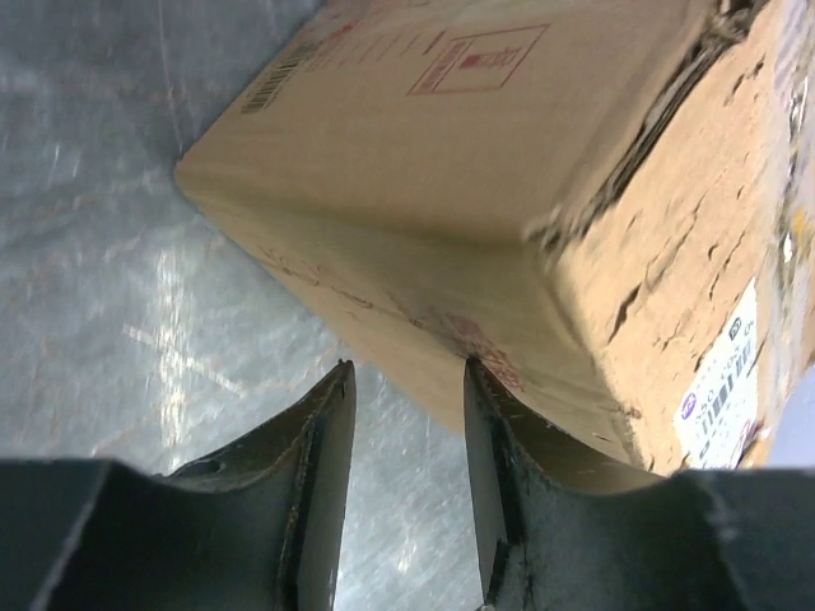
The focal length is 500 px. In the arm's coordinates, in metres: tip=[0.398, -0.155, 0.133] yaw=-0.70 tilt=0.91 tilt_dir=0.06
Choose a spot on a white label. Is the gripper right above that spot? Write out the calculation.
White label: pixel (715, 420)
Spot straight below the gripper: (232, 294)
Error right in the picture ≈ 0.072 m
Error up in the picture ≈ -0.019 m
Picture right, in the arm's axes = (cos(yaw), sin(yaw)) = (cos(-0.70), sin(-0.70)) = (0.765, -0.644)
Picture up, in the arm's axes = (-sin(yaw), cos(yaw)) = (0.644, 0.765)
Move = error right × picture right + error up × picture up = 0.072 × (0.765, -0.644) + (-0.019) × (0.644, 0.765) = (0.043, -0.061) m
Goal = tip + move = (0.398, -0.155) + (0.043, -0.061) = (0.441, -0.216) m
Length of the move = √(0.043² + (-0.061)²) = 0.075 m
Lined up (within 0.02 m)? 0.075 ≥ 0.02, so no
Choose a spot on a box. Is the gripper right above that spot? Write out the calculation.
Box: pixel (544, 187)
Spot straight below the gripper: (232, 294)
Error right in the picture ≈ -0.012 m (as if seen from straight overhead; perspective puts the point's pixel right of the landing spot)
Error up in the picture ≈ 0.056 m
Picture right, in the arm's axes = (cos(yaw), sin(yaw)) = (cos(-0.70), sin(-0.70)) = (0.765, -0.644)
Picture up, in the arm's axes = (-sin(yaw), cos(yaw)) = (0.644, 0.765)
Move = error right × picture right + error up × picture up = -0.012 × (0.765, -0.644) + 0.056 × (0.644, 0.765) = (0.027, 0.051) m
Goal = tip + move = (0.398, -0.155) + (0.027, 0.051) = (0.425, -0.104) m
Length of the move = √(0.027² + 0.051²) = 0.058 m
Lined up (within 0.02 m)? 0.058 ≥ 0.02, so no
